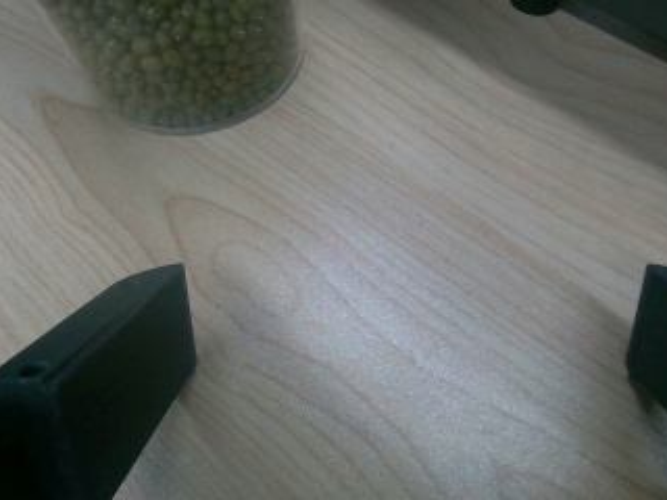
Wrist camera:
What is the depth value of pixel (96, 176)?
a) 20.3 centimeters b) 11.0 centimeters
b
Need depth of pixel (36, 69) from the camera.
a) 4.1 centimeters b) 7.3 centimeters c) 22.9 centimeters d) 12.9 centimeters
d
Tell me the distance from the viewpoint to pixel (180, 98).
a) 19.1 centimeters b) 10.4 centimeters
b
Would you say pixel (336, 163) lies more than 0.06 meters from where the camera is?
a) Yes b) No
a
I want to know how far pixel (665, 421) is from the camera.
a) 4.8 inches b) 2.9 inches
b
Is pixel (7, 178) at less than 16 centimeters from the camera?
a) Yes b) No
a
